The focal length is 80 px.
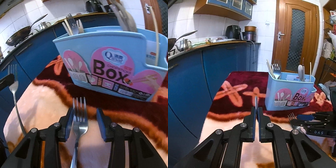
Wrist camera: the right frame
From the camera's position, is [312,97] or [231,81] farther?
[231,81]

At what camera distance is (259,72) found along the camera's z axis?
0.514 metres

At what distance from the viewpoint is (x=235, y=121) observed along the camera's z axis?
0.205m

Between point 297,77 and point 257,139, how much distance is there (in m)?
0.239

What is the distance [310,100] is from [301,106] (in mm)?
45

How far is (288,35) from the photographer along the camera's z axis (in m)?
1.103

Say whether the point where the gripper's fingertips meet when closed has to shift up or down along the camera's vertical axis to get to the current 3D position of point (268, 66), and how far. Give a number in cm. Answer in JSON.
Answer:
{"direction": "up", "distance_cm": 9.6}

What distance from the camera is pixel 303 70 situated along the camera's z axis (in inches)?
9.02

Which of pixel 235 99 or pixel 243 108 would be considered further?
pixel 235 99

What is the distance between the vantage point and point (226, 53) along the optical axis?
733mm

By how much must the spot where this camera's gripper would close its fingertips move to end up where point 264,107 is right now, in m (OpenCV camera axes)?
(0.035, 0.036, 0.132)

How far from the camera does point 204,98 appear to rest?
1.992ft

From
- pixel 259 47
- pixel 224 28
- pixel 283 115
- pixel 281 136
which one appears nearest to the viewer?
pixel 281 136

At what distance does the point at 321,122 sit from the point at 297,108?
0.449ft

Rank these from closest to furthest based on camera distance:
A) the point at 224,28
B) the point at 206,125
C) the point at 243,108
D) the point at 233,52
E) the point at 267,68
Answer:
the point at 206,125, the point at 243,108, the point at 233,52, the point at 224,28, the point at 267,68

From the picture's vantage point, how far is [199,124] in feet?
1.868

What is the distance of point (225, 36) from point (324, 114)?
1.349m

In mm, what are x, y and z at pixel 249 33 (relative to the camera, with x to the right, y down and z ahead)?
(-57, -880, 1205)

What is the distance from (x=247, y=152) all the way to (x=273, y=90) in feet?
0.567

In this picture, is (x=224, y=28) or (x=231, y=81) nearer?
(x=231, y=81)

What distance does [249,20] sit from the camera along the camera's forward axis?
4.213 feet

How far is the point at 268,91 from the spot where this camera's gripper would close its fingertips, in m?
0.122

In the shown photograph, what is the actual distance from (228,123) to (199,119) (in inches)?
23.61

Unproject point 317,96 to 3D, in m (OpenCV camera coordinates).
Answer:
(0.344, 0.059, 0.311)

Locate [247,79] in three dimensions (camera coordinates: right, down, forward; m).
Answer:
(-0.023, -0.022, 0.421)

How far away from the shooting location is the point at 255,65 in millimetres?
1577

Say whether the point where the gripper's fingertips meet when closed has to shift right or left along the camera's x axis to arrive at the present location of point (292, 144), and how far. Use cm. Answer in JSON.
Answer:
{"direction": "right", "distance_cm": 2.6}
